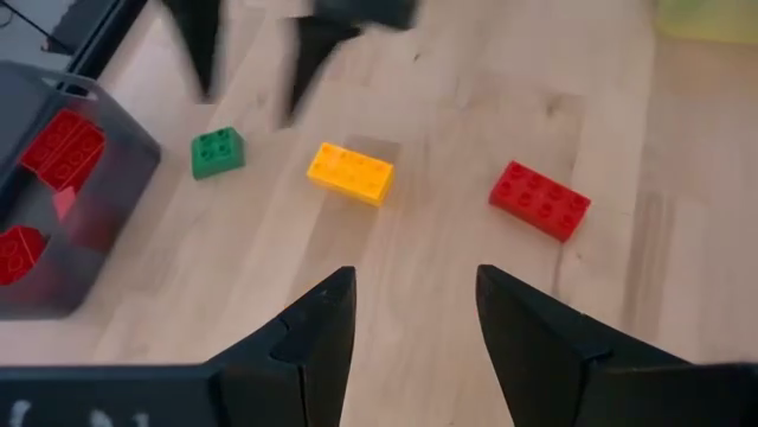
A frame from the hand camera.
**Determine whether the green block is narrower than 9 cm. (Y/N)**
Y

